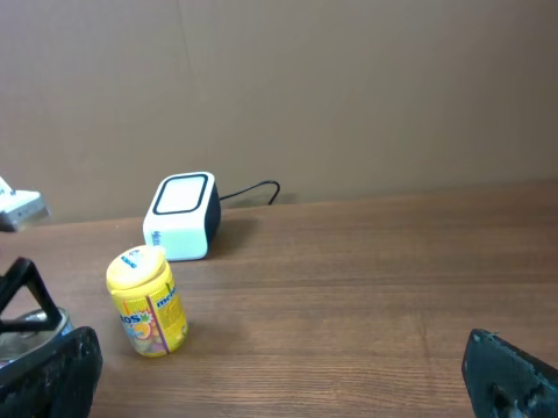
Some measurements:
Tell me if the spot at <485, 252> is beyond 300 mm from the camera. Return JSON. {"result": true}
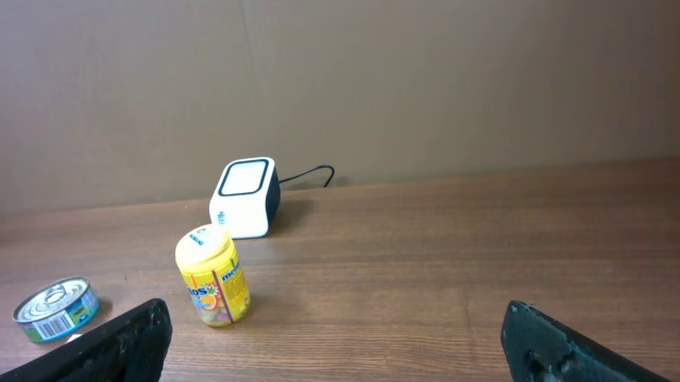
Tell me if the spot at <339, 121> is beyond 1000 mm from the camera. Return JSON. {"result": false}
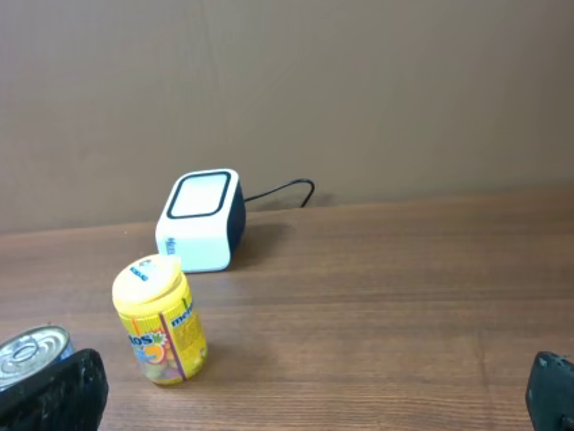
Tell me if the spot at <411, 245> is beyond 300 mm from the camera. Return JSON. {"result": true}
